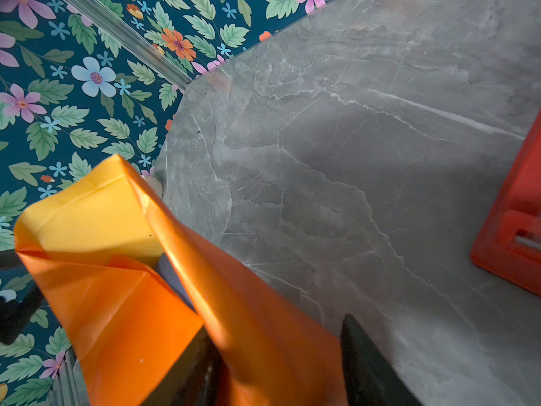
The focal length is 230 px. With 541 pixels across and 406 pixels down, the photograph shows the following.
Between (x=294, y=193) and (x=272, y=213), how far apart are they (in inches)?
1.40

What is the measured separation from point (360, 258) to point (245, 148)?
0.23 metres

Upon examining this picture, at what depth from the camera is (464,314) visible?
0.14 metres

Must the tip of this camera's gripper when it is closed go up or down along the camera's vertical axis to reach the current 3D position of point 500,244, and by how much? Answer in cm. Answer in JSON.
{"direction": "up", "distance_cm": 3.1}

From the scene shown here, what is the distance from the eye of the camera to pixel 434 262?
15.6cm

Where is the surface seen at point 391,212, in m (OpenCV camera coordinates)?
(0.099, 0.007, 0.184)

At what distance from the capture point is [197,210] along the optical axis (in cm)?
37.7

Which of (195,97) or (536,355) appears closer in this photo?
(536,355)

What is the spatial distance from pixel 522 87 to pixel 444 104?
0.04 m

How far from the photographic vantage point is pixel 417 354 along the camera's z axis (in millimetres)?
148

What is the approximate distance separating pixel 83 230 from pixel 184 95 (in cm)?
55.2

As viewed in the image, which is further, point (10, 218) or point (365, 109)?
point (10, 218)

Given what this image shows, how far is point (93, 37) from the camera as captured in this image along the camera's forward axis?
1.878ft

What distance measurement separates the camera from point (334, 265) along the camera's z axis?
20.1cm

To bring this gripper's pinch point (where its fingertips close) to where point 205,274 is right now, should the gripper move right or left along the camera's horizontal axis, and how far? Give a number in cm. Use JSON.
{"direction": "left", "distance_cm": 2.5}

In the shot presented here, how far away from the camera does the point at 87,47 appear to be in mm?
567

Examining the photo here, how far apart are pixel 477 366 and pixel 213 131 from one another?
0.43 m

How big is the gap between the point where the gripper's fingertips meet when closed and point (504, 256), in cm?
11.8

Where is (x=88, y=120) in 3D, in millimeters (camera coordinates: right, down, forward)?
(-463, -197, 584)

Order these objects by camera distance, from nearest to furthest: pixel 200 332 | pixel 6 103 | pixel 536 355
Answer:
pixel 200 332, pixel 536 355, pixel 6 103

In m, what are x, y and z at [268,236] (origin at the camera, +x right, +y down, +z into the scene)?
(-0.001, 0.035, 0.262)

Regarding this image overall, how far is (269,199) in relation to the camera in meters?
0.28

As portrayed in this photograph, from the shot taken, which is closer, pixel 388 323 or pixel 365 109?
pixel 388 323

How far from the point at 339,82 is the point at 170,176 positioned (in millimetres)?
382

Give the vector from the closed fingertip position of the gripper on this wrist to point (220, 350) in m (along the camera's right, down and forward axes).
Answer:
(-0.018, -0.007, -0.026)

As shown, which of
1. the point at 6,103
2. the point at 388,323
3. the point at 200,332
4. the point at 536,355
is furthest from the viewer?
the point at 6,103

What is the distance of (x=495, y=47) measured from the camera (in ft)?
0.56
